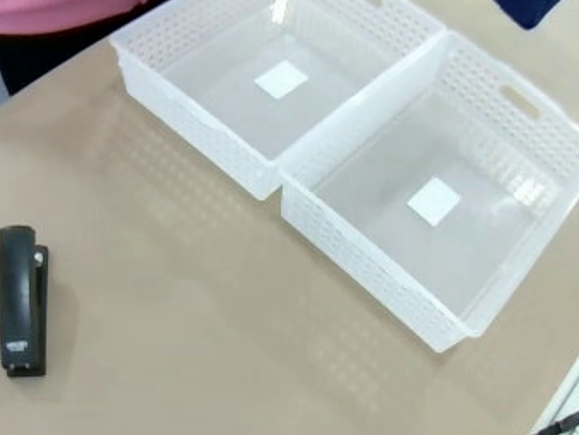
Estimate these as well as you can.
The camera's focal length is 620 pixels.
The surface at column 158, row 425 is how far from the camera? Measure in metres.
Maybe 0.460 metres.
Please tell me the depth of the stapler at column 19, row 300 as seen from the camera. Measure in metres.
0.445 metres, roughly.
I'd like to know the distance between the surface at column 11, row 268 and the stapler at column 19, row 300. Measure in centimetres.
I get 2.8 centimetres.
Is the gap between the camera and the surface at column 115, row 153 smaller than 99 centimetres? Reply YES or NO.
YES
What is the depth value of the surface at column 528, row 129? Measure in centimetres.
Estimated at 64.8 centimetres.
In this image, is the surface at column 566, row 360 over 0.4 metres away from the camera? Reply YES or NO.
YES
